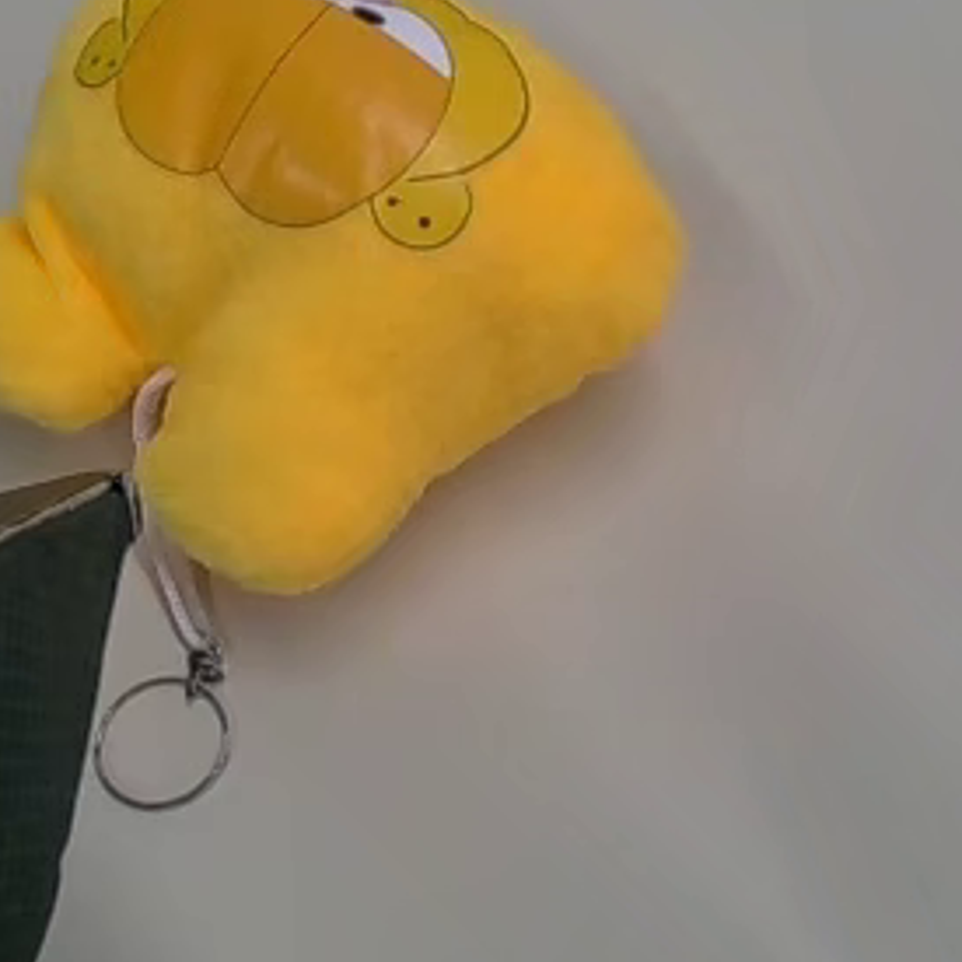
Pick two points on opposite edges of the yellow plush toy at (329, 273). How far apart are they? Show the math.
True size ≈ 9.8 cm
Endpoints: (54, 63), (518, 418)
Size in the image = √((518 − 54)² + (418 − 63)²) = 584 px
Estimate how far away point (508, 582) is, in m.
0.235
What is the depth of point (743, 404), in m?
0.248
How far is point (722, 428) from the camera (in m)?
0.246
